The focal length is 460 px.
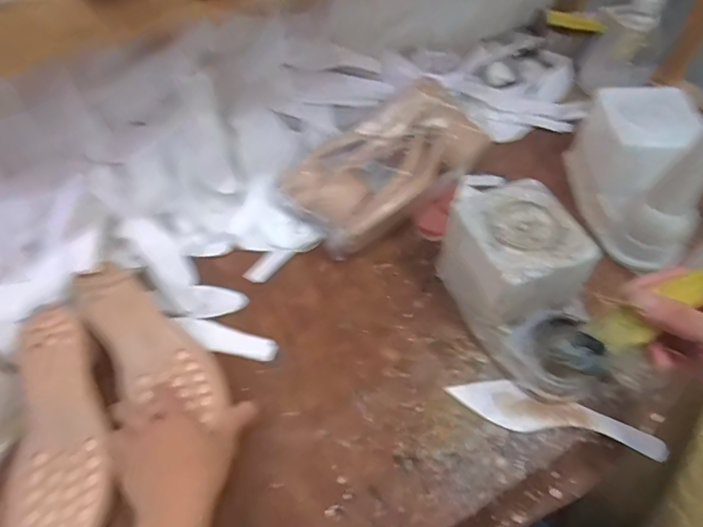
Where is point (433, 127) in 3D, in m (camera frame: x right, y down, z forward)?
(0.104, -0.171, 0.575)

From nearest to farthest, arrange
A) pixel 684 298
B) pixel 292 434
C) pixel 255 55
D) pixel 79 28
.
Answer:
1. pixel 79 28
2. pixel 684 298
3. pixel 292 434
4. pixel 255 55

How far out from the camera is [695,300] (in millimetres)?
329

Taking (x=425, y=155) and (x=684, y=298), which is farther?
(x=425, y=155)

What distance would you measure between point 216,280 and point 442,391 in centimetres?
29.4

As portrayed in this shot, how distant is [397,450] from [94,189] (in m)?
0.455

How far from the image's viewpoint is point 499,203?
457 millimetres

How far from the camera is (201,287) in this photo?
546 mm

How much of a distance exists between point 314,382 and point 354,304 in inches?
4.14

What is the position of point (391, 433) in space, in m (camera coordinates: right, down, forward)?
(0.038, 0.165, 0.446)

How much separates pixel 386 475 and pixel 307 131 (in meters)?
0.462

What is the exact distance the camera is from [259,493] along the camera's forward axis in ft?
1.379

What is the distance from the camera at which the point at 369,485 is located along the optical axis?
1.384ft

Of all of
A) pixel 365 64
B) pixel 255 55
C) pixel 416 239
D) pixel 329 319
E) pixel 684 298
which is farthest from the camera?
pixel 365 64

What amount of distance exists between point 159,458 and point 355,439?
0.176 meters

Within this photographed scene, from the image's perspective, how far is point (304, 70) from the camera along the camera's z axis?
686 millimetres

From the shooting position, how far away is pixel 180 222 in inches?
22.56

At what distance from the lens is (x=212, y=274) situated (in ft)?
1.847

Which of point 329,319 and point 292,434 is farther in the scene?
point 329,319

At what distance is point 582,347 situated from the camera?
0.344 m

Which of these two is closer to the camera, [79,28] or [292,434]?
[79,28]

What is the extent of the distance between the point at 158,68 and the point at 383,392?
1.582 feet

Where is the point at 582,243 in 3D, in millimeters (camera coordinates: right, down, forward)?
(213, -18, 421)
